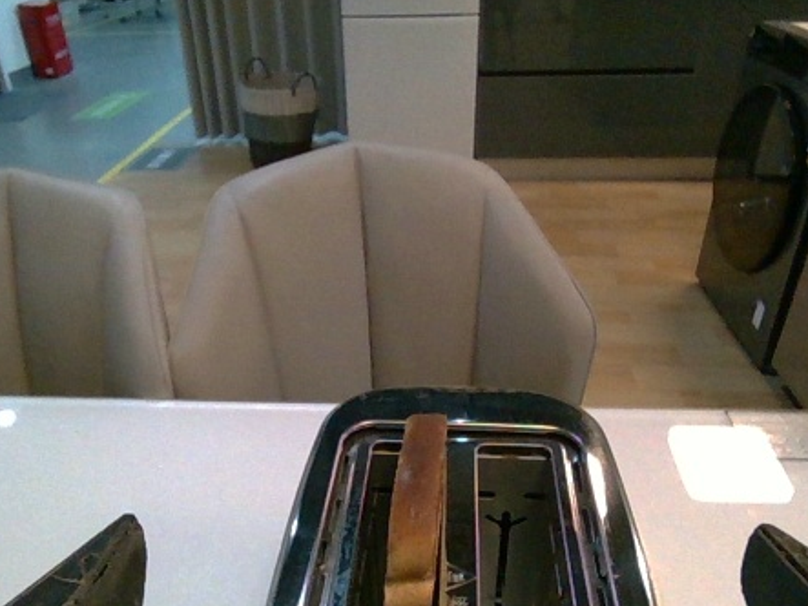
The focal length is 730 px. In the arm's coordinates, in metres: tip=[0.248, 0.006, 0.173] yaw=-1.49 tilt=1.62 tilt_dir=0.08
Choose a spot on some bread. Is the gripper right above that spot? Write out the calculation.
Bread: at (422, 475)
Where the gripper would land: below the image
Error right in the image ≈ 0.005 m
Error up in the image ≈ 0.170 m
Image right, in the arm's axes = (cos(yaw), sin(yaw)) = (cos(-1.49), sin(-1.49)) = (0.081, -0.997)
Image up, in the arm's axes = (-sin(yaw), cos(yaw)) = (0.997, 0.081)
Move = error right × image right + error up × image up = 0.005 × (0.081, -0.997) + 0.170 × (0.997, 0.081) = (0.170, 0.009) m
Target = tip + move = (0.248, 0.006) + (0.170, 0.009) = (0.418, 0.015) m
Distance to move = √(0.170² + 0.009²) = 0.170 m
Lined up (within 0.02 m)? 0.170 ≥ 0.02, so no
